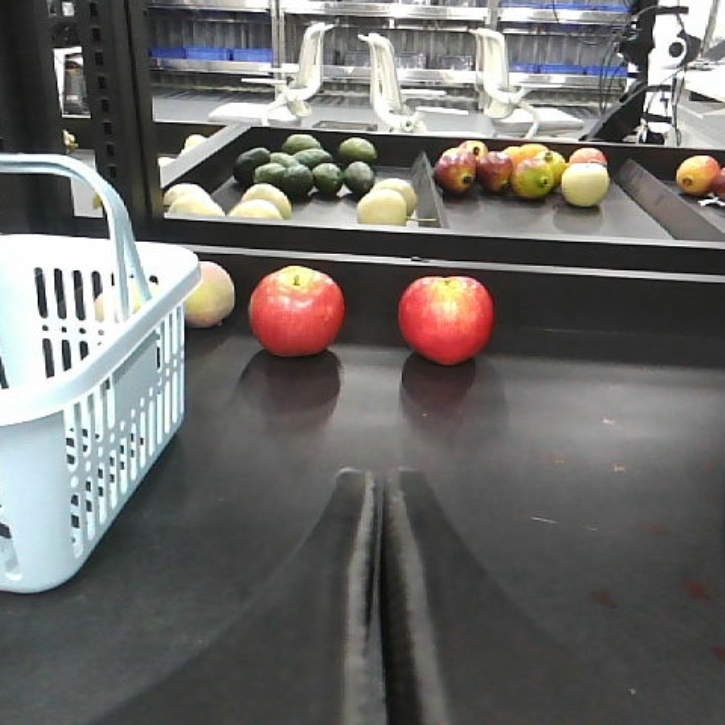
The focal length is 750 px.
- How far do the arm's fingertips sit from the basket at pixel 41,388?
a. 0.20 m
b. 0.32 m
c. 0.50 m
- b
